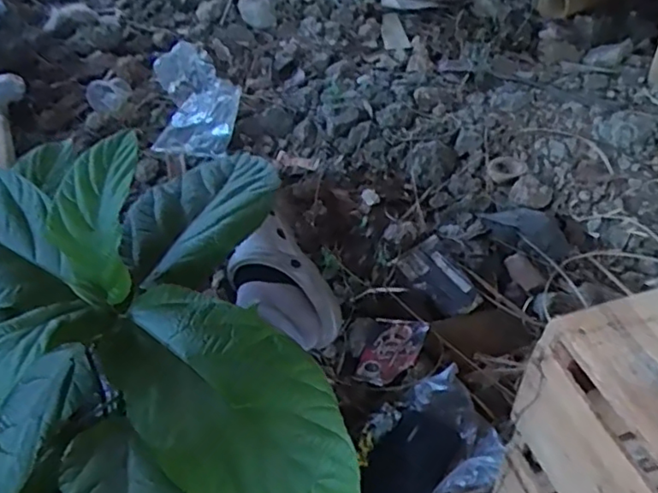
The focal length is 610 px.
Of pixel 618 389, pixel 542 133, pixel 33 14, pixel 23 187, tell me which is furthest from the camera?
pixel 33 14

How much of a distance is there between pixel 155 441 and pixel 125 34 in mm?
1200

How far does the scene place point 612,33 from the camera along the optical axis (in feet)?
4.589

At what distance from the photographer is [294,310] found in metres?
0.826

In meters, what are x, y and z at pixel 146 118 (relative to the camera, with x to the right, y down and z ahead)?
(-0.358, -0.251, 1.211)

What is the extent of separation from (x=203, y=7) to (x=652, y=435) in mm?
1387

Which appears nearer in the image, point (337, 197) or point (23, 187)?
point (23, 187)

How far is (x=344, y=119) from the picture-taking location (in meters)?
1.171

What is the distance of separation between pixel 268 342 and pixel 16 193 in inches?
8.86

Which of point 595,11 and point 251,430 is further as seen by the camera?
point 595,11

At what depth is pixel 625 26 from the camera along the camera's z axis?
141.7 cm

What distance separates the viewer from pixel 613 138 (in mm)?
1139

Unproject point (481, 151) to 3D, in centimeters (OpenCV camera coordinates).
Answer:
(28.0, -17.5, 113.3)

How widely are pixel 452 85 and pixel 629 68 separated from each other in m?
0.384

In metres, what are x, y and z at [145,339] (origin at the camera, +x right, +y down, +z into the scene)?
(-0.126, 0.064, 0.421)

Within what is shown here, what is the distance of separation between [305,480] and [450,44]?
1182 mm

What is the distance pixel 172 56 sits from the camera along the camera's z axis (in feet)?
4.084

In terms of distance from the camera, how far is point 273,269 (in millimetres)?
837

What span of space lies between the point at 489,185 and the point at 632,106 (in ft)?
1.173

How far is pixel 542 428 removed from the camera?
0.440 metres

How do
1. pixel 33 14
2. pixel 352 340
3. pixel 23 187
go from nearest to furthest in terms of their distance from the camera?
1. pixel 23 187
2. pixel 352 340
3. pixel 33 14

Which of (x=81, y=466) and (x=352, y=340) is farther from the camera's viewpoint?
(x=352, y=340)

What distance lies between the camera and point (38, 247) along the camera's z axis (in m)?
0.455
